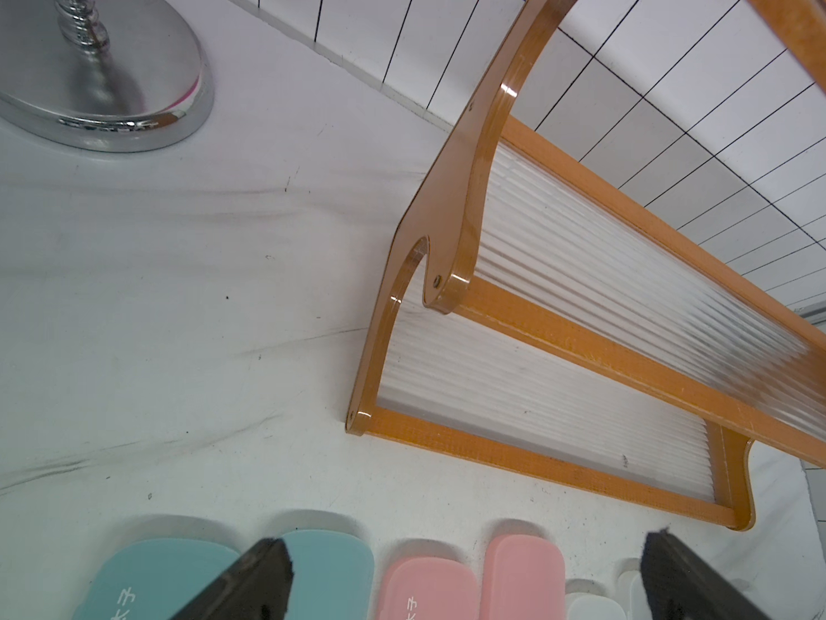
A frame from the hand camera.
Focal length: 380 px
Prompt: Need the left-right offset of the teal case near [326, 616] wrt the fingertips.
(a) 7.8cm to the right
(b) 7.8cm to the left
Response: b

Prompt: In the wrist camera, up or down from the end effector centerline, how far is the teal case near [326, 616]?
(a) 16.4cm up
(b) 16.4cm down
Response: b

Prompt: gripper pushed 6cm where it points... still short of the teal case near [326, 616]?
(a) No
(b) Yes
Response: b

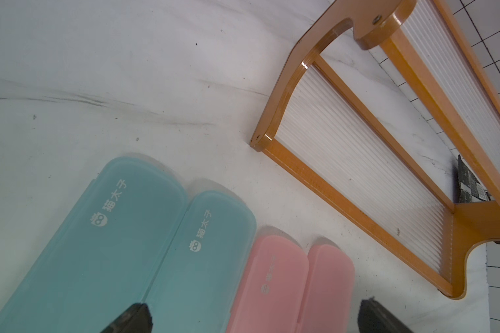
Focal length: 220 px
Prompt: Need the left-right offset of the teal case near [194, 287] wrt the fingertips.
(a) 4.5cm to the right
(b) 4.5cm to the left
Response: b

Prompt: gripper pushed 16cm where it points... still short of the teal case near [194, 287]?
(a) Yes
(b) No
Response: b

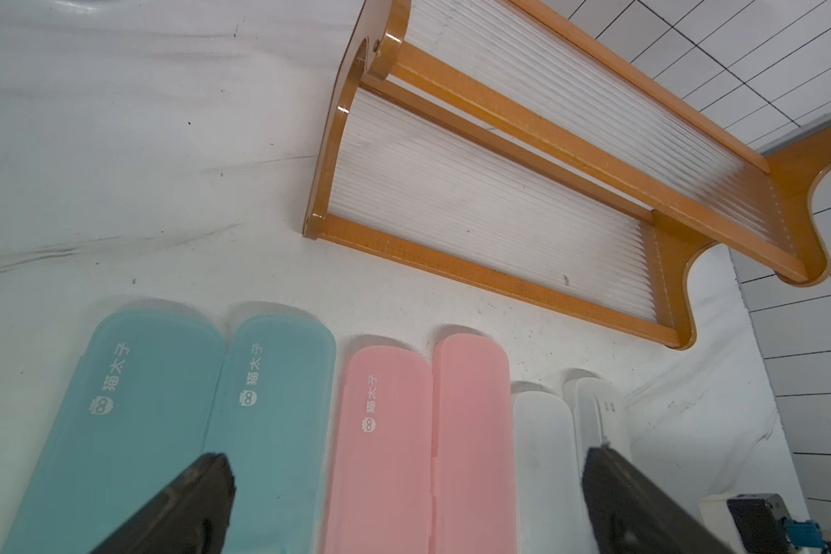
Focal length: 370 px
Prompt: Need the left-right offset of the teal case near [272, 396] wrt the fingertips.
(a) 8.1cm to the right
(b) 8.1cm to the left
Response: b

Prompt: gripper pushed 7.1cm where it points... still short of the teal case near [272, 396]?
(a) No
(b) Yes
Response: b

